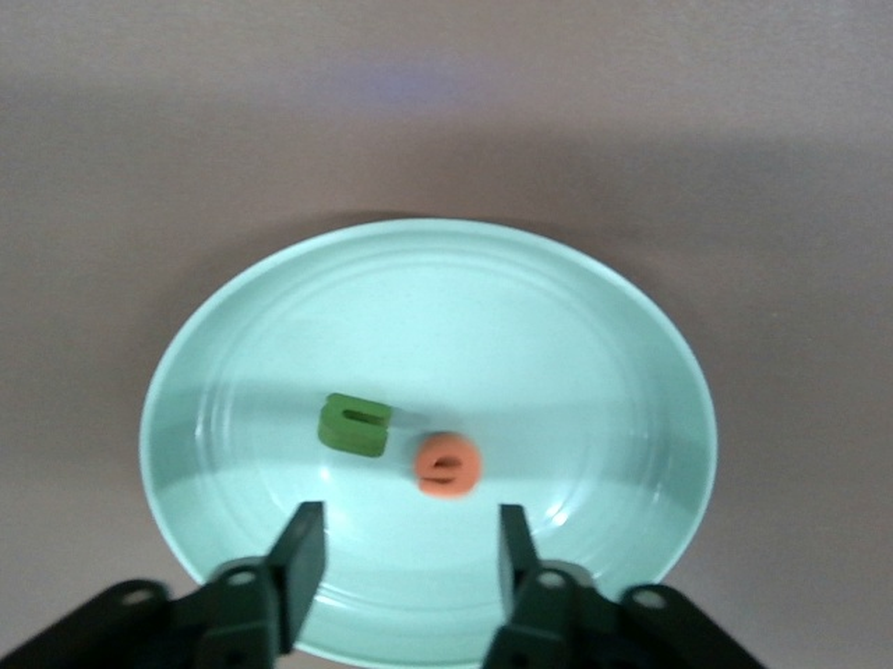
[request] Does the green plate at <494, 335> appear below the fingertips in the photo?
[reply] No.
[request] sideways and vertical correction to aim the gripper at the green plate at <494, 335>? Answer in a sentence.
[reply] Before approaching the green plate at <494, 335>, the arm must first move 1.0in right and 2.3in up.
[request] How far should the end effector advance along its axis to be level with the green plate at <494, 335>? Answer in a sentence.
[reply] The fingertips would draw level with the green plate at <494, 335> after a forward move of 1.0in.
